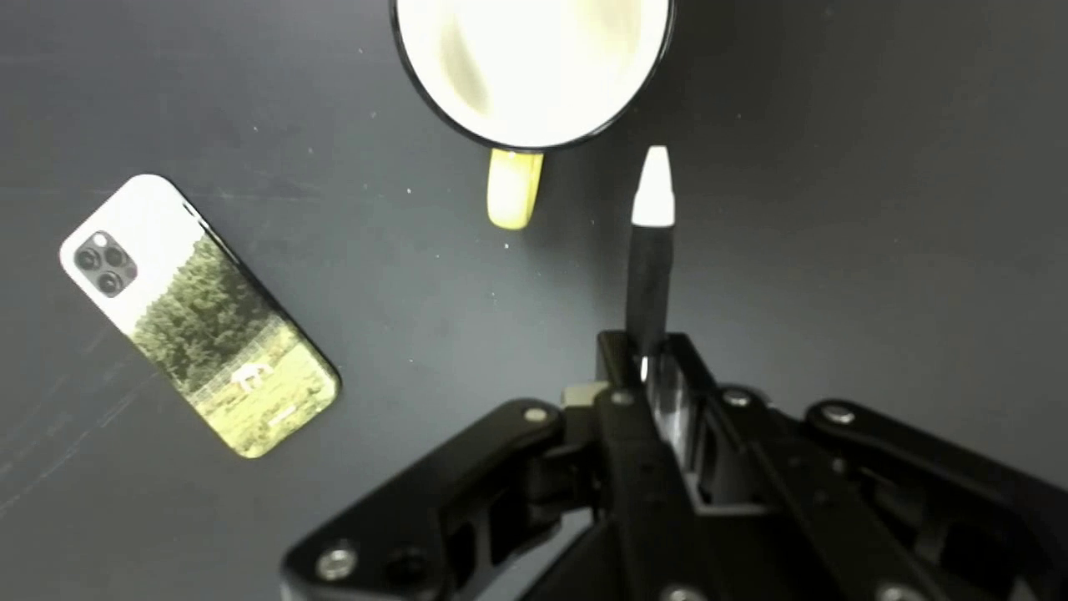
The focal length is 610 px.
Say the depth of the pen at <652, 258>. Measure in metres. 0.164 metres
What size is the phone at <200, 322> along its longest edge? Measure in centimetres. 15.3 centimetres
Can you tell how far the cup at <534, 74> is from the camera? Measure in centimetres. 28.4 centimetres
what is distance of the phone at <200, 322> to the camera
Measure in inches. 12.9 inches
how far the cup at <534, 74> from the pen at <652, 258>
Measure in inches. 6.1 inches
